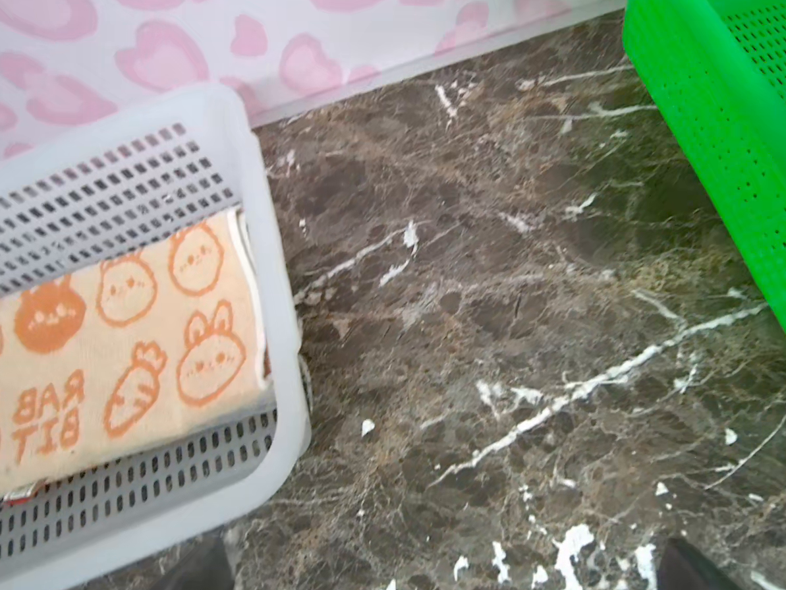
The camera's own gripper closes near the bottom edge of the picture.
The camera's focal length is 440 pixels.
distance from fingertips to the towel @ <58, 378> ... 334 millimetres
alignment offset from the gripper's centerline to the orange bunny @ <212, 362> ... Left: 141 millimetres, down: 66 millimetres
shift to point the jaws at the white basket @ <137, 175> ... Left: 218 millimetres, up: 25 millimetres
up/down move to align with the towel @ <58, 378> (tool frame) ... Down: 87 millimetres
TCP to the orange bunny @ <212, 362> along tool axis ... 179 millimetres
